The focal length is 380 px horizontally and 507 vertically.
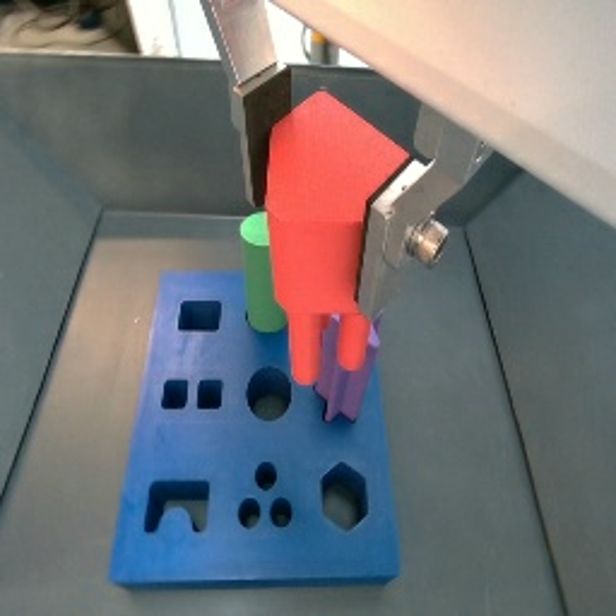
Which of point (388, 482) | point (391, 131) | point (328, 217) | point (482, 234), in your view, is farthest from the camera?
point (482, 234)

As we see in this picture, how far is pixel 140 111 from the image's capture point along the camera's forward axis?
0.451 metres

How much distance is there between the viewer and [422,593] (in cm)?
33.3

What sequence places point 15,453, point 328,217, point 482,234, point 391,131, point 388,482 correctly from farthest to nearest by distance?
point 482,234
point 391,131
point 15,453
point 388,482
point 328,217

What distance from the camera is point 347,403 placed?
1.099 feet

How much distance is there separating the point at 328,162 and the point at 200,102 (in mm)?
373

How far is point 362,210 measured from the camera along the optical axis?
0.118 metres

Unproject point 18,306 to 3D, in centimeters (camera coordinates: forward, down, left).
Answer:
(40.3, -0.1, 30.7)

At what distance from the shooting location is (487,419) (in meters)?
0.407

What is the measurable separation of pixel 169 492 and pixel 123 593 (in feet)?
0.238

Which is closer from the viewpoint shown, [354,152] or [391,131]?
[354,152]

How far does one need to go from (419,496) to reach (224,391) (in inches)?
8.12

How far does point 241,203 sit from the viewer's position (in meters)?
0.512

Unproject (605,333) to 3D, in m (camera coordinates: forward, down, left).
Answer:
(0.360, 0.018, -0.295)

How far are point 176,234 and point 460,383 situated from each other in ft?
1.254

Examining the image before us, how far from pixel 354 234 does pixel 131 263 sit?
0.429 m

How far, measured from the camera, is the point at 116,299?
454 millimetres

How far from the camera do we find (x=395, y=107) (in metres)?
0.443

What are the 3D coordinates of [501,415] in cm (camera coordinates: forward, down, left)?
(41.0, 8.8, -22.1)

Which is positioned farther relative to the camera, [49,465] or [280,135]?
[49,465]

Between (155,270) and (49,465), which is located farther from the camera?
(155,270)

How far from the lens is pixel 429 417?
15.98 inches

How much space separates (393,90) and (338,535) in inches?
14.24
